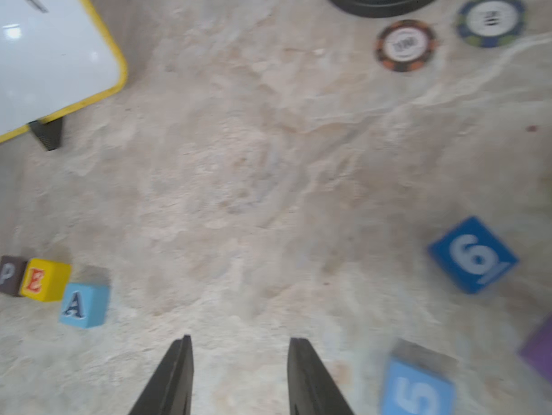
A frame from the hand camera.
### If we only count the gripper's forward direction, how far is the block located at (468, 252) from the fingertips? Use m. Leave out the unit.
0.075

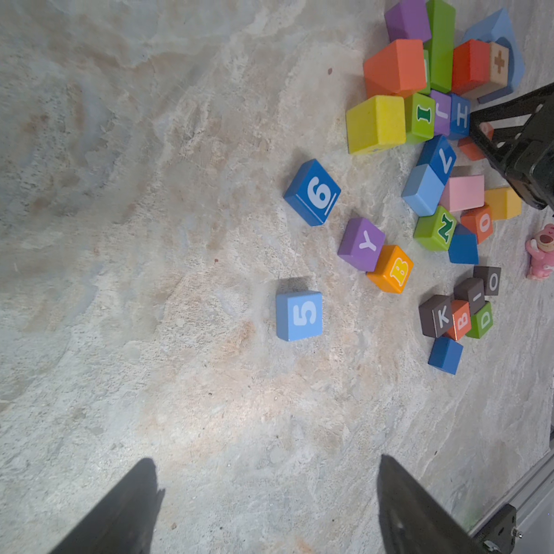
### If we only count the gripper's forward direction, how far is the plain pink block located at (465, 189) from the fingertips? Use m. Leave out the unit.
0.239

